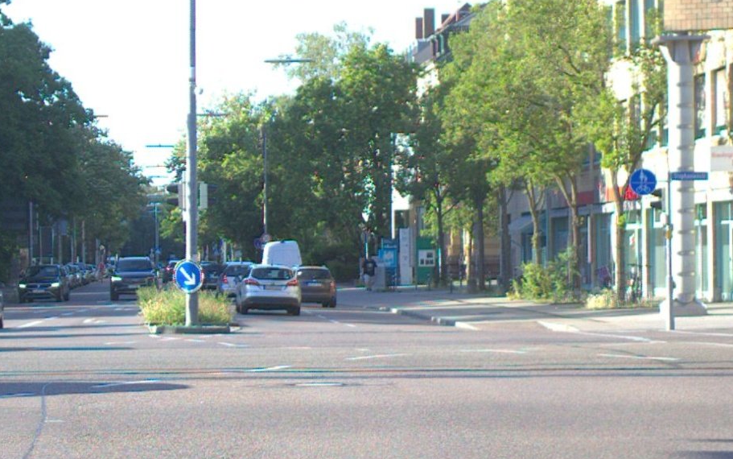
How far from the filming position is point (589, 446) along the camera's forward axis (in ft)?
60.1

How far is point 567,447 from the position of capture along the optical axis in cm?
1827

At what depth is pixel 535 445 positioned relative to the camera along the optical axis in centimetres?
1845

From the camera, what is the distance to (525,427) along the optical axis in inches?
778

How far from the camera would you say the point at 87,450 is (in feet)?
60.8

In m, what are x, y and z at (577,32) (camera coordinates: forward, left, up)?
(77.11, -5.85, 5.43)

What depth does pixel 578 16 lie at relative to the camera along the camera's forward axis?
78.8 meters

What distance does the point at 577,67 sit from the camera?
7797 cm

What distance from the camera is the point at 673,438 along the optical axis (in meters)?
19.0

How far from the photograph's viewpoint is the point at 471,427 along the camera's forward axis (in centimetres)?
1987
